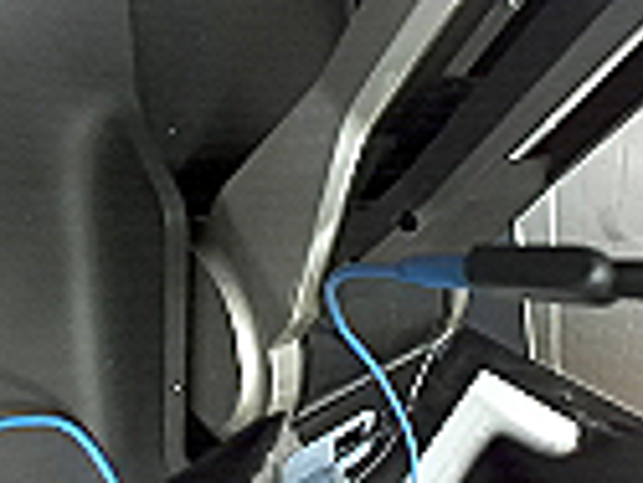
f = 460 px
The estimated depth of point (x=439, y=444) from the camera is 89 centimeters.
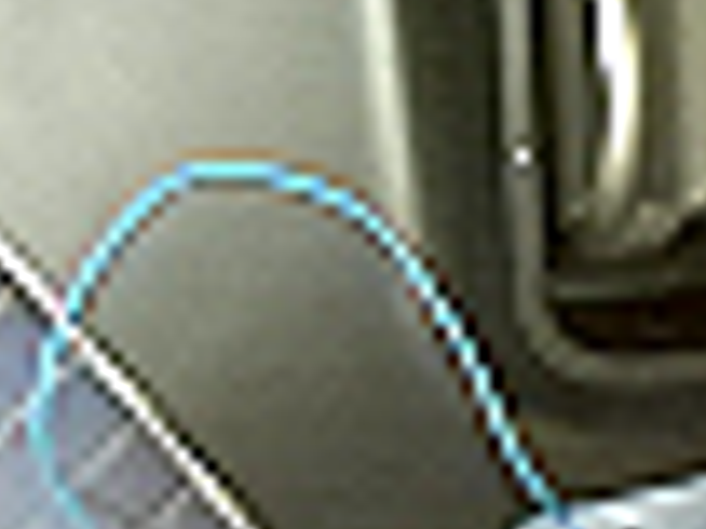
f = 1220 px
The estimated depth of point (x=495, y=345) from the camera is 41 centimeters.
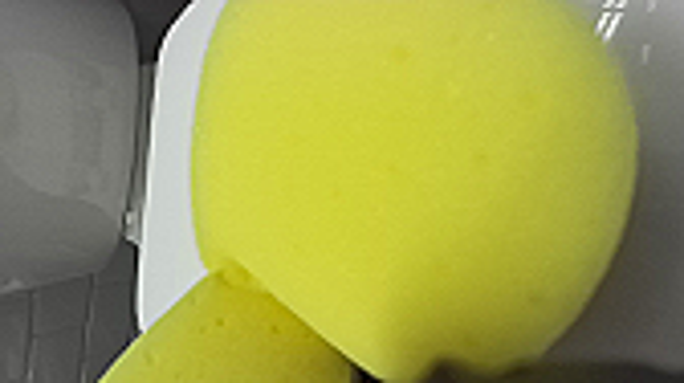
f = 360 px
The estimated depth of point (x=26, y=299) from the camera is 57 centimeters.
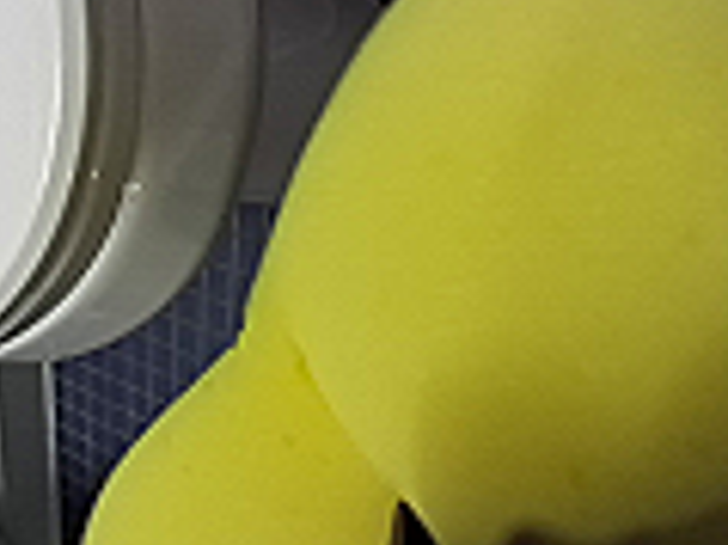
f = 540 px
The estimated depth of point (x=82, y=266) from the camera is 24 centimeters.
